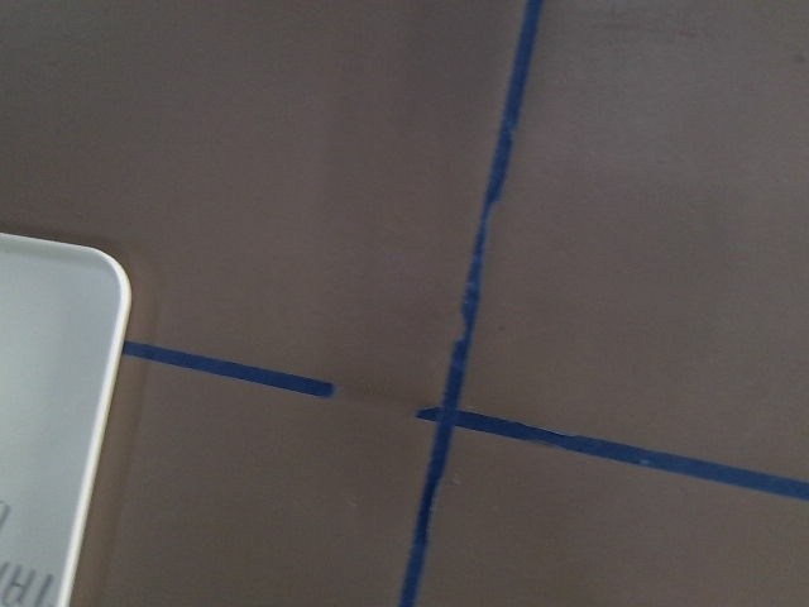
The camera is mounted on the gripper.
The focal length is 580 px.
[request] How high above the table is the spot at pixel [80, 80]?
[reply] 0.0 cm
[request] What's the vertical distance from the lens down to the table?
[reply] 35.4 cm
